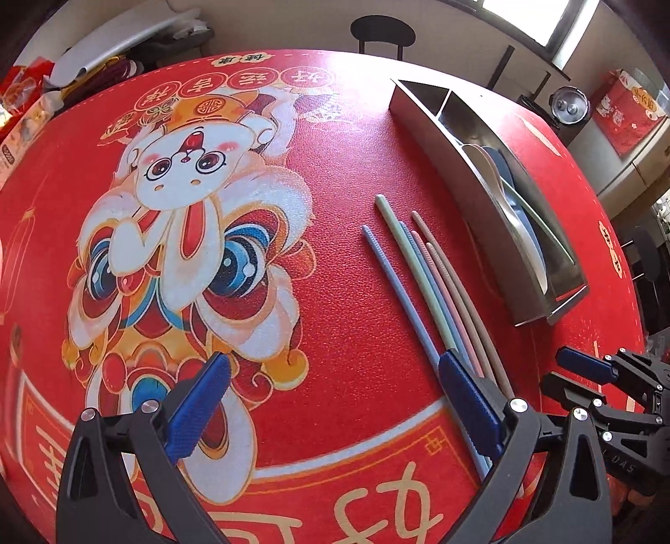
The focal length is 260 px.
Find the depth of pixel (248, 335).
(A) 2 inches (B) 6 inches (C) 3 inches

B

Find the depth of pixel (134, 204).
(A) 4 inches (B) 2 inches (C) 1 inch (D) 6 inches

D

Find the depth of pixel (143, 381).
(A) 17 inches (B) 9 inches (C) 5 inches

C

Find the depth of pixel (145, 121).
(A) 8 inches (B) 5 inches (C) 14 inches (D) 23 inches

A

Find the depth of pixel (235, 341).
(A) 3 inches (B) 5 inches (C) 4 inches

B

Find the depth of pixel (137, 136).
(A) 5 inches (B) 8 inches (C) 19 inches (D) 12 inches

B

